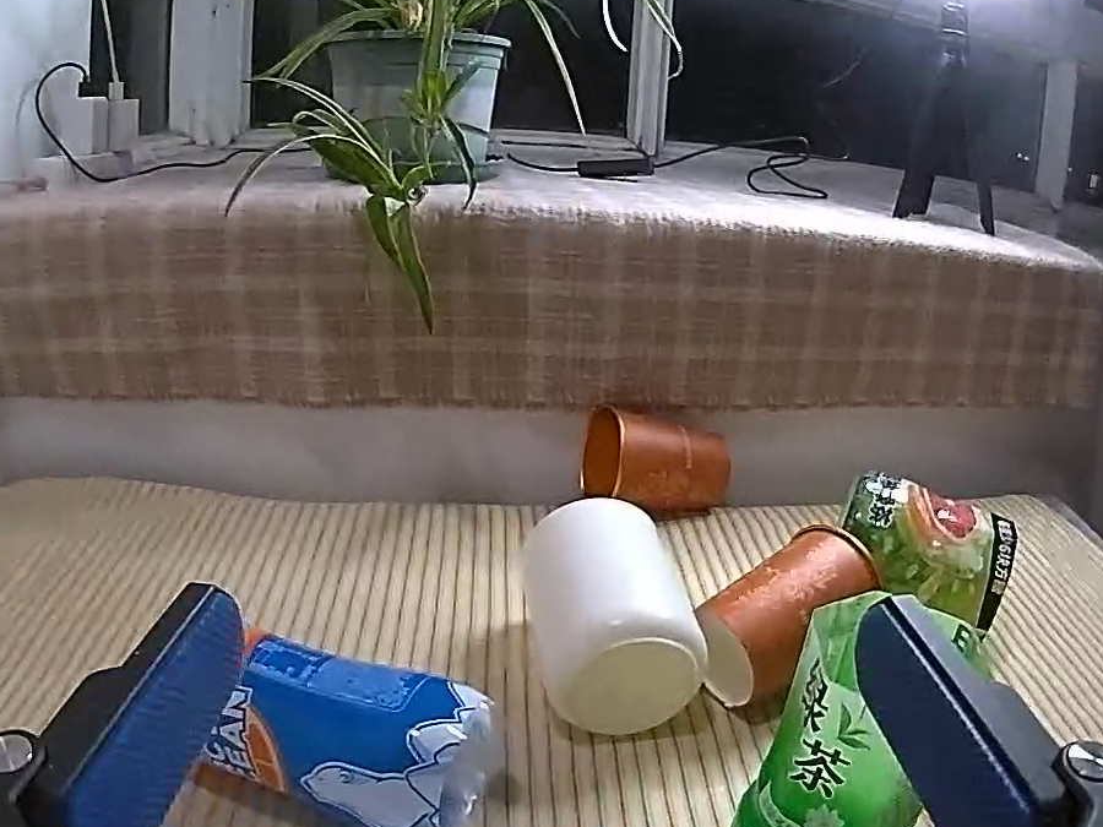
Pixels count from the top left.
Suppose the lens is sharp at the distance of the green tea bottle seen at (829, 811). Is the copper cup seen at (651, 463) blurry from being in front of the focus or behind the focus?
Behind the focus
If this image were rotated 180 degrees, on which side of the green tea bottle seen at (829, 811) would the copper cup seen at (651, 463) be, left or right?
Right
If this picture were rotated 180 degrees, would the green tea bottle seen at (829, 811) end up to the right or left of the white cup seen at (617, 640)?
Left
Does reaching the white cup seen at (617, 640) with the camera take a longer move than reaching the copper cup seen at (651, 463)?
No
